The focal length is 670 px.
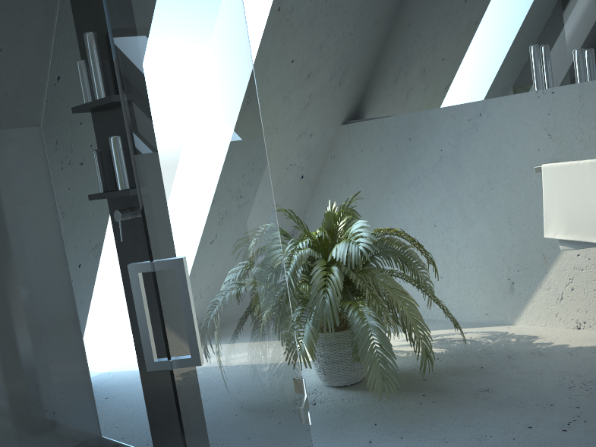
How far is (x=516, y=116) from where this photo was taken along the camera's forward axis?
3.46m

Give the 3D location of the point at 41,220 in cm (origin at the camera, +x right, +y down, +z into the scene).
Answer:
(-102, -1, 265)

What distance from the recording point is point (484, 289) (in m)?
3.76

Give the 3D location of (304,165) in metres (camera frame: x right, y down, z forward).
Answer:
(0.04, -0.36, 4.19)

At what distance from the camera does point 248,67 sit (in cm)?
176

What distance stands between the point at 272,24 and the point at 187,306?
2.60 m

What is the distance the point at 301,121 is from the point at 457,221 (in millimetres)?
1059

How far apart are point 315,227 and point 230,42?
3.00 m

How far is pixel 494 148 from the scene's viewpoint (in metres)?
3.57

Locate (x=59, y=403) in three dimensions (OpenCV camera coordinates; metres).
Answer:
(-0.96, 0.72, 2.68)

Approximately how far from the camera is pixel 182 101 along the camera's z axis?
1.12m

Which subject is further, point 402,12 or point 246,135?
point 402,12

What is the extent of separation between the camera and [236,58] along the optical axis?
161 centimetres

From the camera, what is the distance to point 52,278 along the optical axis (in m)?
2.68

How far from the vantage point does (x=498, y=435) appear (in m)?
2.42

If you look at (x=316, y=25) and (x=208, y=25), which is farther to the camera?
(x=316, y=25)

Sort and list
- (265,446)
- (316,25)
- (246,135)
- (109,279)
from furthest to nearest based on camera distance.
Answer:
1. (316,25)
2. (109,279)
3. (246,135)
4. (265,446)

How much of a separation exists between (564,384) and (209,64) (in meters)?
2.16

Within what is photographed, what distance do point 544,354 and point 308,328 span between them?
1.21m

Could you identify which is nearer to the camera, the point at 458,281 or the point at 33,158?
the point at 33,158

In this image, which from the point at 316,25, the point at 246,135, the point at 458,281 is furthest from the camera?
the point at 458,281

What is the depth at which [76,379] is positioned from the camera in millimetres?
2735

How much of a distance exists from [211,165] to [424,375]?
2.18 metres
